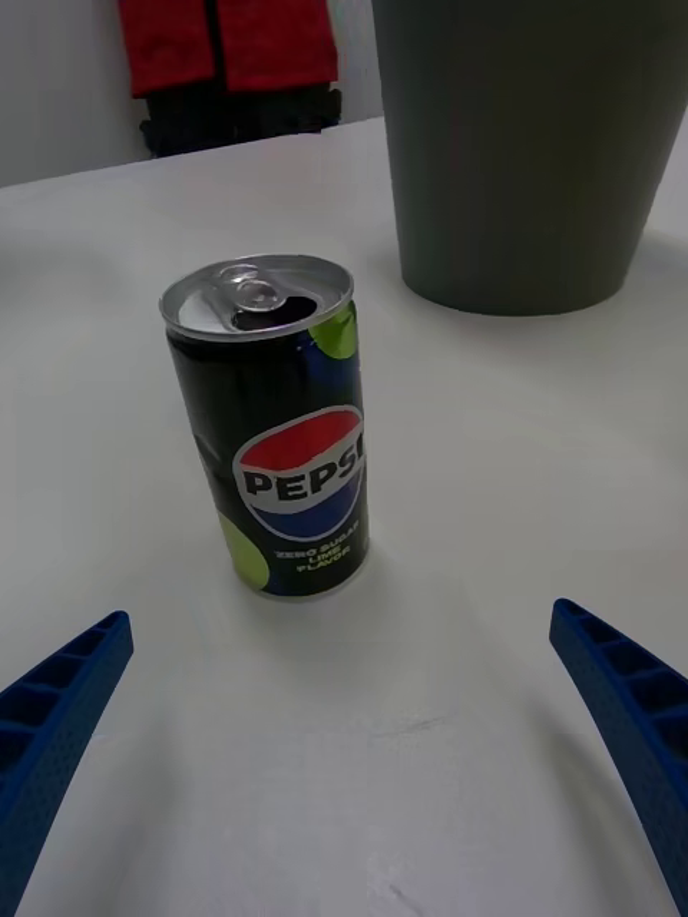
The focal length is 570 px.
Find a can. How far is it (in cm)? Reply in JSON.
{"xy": [268, 374], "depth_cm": 13.8}
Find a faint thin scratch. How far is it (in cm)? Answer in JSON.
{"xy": [397, 893], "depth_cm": 12.7}
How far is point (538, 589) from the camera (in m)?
0.192
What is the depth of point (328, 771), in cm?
14.8
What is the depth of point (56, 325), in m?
0.371
